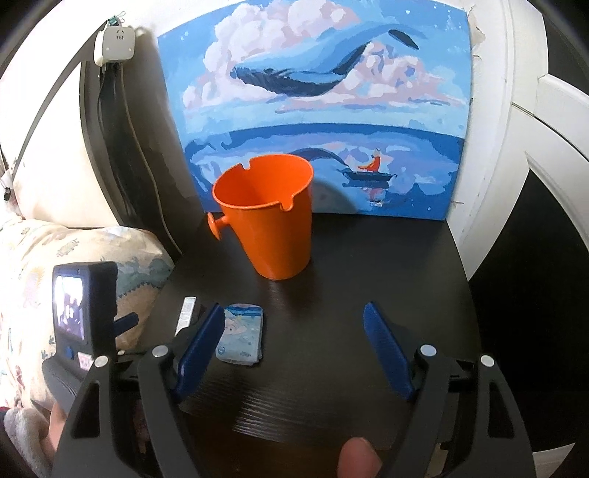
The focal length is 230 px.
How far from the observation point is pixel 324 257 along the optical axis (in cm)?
35.1

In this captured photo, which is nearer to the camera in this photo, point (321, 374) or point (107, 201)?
point (321, 374)

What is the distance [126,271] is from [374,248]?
42.4 centimetres

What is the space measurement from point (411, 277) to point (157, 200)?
509 millimetres

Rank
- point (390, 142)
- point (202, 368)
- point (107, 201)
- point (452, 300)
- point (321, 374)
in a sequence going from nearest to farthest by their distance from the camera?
point (202, 368)
point (321, 374)
point (452, 300)
point (390, 142)
point (107, 201)

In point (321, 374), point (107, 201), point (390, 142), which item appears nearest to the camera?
point (321, 374)

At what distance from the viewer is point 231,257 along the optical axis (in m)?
0.373

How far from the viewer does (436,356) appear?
0.067 meters

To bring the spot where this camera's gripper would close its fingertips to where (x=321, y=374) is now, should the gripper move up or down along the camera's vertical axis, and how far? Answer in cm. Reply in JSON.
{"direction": "down", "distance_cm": 10.9}

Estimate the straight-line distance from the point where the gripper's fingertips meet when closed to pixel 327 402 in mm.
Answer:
163

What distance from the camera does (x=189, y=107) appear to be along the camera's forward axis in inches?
12.01

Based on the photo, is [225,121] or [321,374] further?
[225,121]

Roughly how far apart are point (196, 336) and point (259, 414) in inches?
7.78

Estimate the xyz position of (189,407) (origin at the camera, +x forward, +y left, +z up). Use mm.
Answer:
(213, 132, -200)

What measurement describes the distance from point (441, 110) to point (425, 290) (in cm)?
27.1

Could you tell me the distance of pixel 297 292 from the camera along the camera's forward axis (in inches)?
12.39

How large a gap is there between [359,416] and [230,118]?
45.0 cm

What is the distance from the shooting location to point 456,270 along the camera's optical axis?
0.976 ft

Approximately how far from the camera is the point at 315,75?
24.9cm

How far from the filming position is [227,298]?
1.051 feet

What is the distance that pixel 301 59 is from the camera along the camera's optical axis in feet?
0.768

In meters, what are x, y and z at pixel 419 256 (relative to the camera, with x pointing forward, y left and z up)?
(0.327, -0.201, -0.012)

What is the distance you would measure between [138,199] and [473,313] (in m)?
0.612

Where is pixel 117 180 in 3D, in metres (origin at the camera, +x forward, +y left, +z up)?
(0.316, 0.331, 0.128)

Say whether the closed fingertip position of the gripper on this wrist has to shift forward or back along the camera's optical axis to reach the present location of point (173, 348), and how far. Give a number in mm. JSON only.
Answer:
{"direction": "back", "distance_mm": 54}

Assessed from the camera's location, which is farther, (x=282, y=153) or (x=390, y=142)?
(x=282, y=153)

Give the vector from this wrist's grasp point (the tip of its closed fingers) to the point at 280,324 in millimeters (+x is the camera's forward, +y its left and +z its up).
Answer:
(156, 19, -61)
